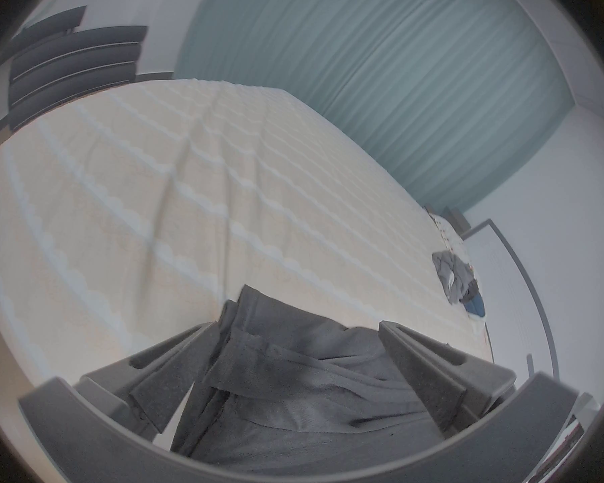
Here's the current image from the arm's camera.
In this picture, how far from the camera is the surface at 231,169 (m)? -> 0.240 metres
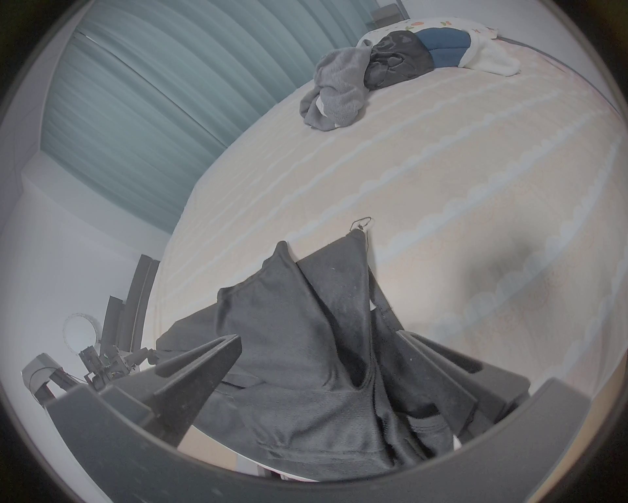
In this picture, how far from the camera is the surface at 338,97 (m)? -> 0.231 metres
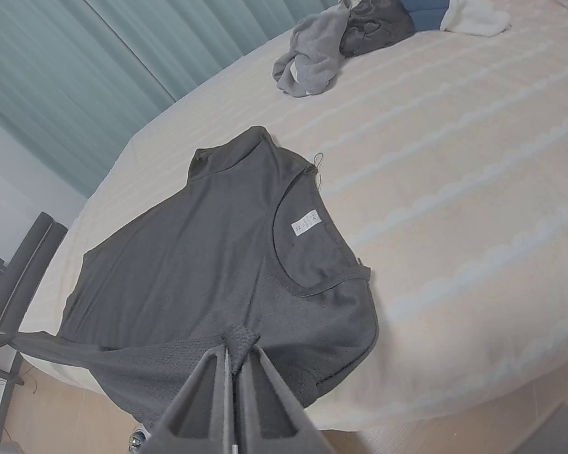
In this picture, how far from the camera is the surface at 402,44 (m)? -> 0.415 metres
